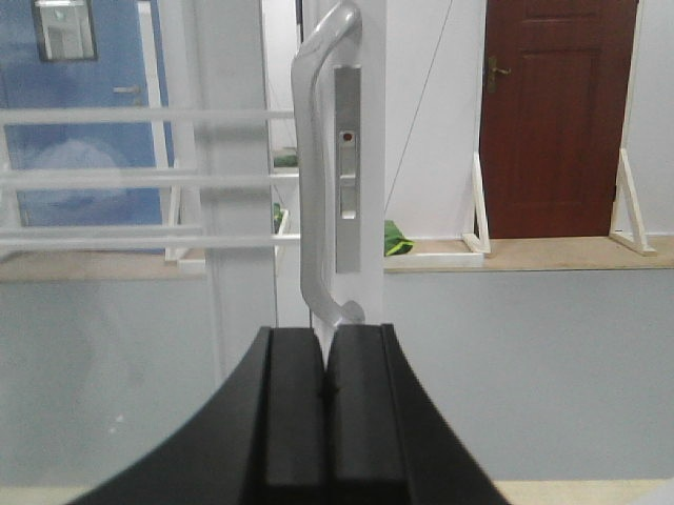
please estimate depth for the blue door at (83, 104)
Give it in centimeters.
~52.6 cm

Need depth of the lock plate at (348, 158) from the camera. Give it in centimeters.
~51.1 cm

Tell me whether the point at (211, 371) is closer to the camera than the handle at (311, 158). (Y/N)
N

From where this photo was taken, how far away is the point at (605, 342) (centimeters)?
~202.1 cm

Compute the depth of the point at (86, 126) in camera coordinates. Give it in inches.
~21.0 in

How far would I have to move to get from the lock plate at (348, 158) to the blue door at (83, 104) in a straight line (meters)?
~0.270 m

